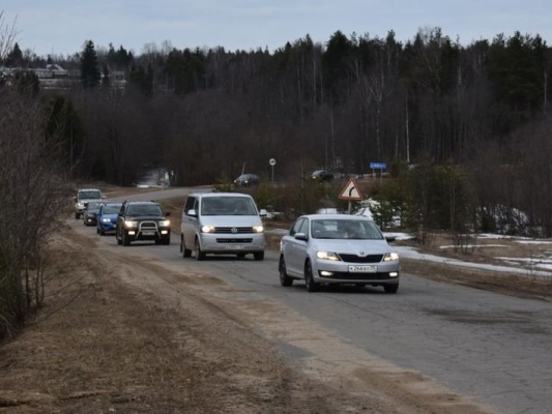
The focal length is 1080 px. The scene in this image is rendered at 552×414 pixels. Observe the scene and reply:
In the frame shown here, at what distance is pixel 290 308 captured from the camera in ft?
59.4

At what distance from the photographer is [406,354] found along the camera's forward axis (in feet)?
42.3

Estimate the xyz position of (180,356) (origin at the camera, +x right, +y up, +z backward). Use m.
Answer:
(-1.09, -1.71, -12.30)

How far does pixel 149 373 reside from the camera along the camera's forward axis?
11.1 metres

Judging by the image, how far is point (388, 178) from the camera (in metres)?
56.5

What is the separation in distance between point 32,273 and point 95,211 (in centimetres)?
4009

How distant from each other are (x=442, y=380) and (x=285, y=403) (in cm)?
208

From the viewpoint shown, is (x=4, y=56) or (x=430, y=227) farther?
(x=430, y=227)

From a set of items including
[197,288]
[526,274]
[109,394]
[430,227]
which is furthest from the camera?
[430,227]

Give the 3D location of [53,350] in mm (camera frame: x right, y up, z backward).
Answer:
(-2714, -1748, -13130)

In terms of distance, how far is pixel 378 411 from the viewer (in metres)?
9.22

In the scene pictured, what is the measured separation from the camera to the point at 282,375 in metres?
11.1

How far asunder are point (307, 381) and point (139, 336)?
12.3 feet

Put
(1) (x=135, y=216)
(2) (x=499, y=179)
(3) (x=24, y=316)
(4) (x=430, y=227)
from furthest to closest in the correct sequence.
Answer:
(2) (x=499, y=179) → (4) (x=430, y=227) → (1) (x=135, y=216) → (3) (x=24, y=316)

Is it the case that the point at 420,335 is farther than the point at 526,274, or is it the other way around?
the point at 526,274

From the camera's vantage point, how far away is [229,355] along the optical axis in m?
12.4

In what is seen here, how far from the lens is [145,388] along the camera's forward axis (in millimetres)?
10321

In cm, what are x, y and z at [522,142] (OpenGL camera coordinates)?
(1667, 438, -7328)

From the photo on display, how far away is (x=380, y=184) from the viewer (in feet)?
189

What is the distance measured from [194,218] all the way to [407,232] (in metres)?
19.9

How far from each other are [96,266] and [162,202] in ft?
169

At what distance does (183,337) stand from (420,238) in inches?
1181

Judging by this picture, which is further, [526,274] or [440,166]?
[440,166]
